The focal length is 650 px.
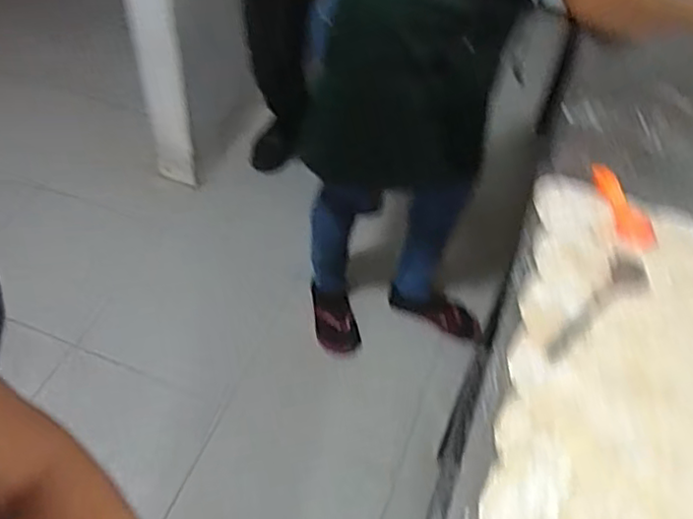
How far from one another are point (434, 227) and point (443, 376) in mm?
381

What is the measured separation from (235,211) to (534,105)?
890 mm

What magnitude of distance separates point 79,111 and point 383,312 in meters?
1.235

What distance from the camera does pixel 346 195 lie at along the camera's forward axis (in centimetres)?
142.0

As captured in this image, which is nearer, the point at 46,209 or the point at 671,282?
the point at 671,282

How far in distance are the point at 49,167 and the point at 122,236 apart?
1.174 feet

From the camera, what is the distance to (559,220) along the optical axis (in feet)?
2.442

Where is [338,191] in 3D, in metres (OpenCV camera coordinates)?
(-0.018, -0.149, 1.418)

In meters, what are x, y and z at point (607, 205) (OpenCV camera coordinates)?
(0.308, -0.064, 0.763)

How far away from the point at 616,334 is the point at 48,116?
6.419 ft

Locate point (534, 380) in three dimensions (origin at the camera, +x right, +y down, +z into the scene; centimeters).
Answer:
(17.9, 11.5, 62.6)

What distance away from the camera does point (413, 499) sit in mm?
1375

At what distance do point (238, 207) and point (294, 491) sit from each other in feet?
2.811

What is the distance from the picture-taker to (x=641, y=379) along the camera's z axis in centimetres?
62.3

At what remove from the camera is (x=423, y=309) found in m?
1.619

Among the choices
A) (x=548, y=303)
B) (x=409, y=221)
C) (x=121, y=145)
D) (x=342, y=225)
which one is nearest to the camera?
(x=548, y=303)

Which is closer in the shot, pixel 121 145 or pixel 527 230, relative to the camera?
pixel 527 230

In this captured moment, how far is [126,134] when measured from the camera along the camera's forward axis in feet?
6.752

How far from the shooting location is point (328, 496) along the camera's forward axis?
1.398 m

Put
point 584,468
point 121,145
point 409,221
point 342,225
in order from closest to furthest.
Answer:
point 584,468, point 342,225, point 409,221, point 121,145

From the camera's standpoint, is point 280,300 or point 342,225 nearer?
point 342,225

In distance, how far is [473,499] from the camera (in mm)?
555

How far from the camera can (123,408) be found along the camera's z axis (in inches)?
57.58
